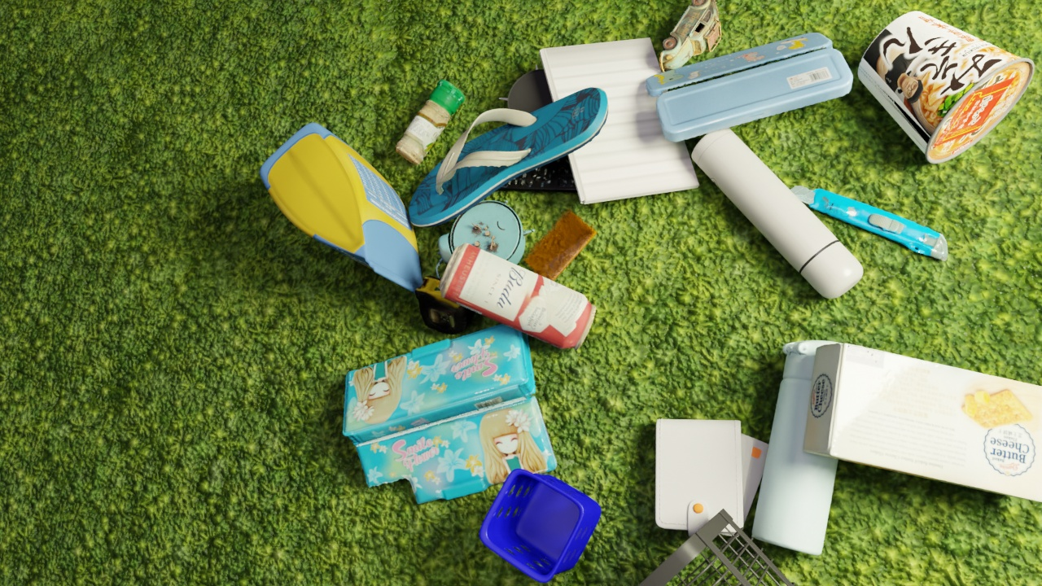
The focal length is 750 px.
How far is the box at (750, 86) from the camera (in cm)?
84.1
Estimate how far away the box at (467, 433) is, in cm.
85.2
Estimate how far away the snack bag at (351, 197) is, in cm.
89.0
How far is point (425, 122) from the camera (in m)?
0.948
